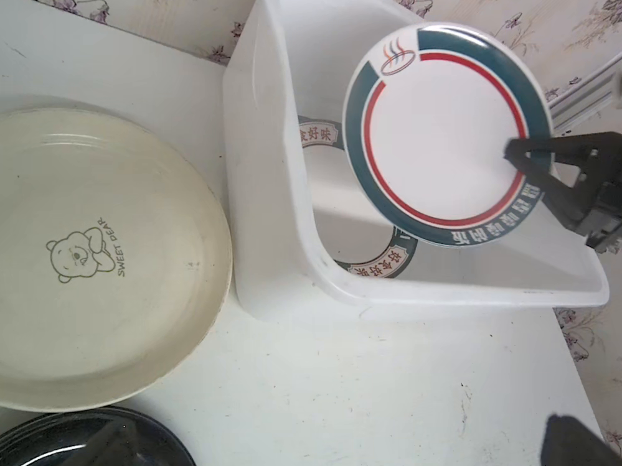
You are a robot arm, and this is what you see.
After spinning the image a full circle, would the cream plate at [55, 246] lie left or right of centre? Left
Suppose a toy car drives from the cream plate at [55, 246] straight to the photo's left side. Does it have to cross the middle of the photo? No
